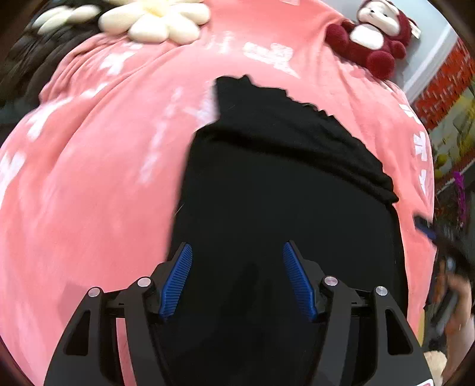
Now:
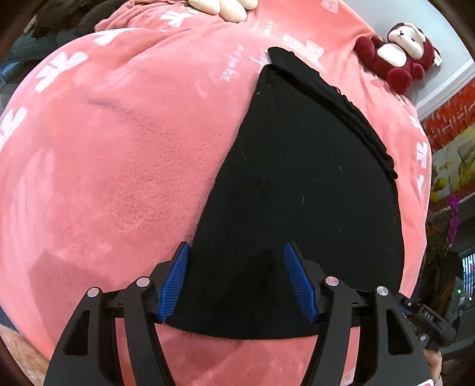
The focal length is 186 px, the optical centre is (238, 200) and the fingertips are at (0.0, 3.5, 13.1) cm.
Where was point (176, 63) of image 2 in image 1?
[94, 160]
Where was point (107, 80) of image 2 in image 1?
[41, 200]
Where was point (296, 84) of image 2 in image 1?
[247, 143]
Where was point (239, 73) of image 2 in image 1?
[164, 156]
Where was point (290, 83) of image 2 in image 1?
[236, 146]
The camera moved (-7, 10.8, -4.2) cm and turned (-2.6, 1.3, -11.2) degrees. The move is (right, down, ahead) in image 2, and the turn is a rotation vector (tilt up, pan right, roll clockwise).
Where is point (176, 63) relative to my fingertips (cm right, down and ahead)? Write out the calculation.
Match in image 1: (94, 160)
Lens distortion: too large to triangulate
Estimated depth ≈ 18.2 cm
Right of the camera ≈ -8.0 cm
Down from the camera ≈ -17.6 cm
From the fingertips = (right, down, depth) - fingertips = (-8.0, -17.6, 18.2) - (0.0, 3.5, 13.1) = (-8.0, -21.1, 5.1) cm
If I closed now, would that point be between the fingertips? no
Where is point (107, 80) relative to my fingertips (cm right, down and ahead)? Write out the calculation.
Match in image 1: (41, 200)
Lens distortion: too large to triangulate
Estimated depth ≈ 14.2 cm
Right of the camera ≈ -15.5 cm
Down from the camera ≈ -14.1 cm
From the fingertips = (right, down, depth) - fingertips = (-15.5, -14.1, 14.2) - (0.0, 3.5, 13.1) = (-15.5, -17.6, 1.1) cm
If I closed now, would that point be between the fingertips? no
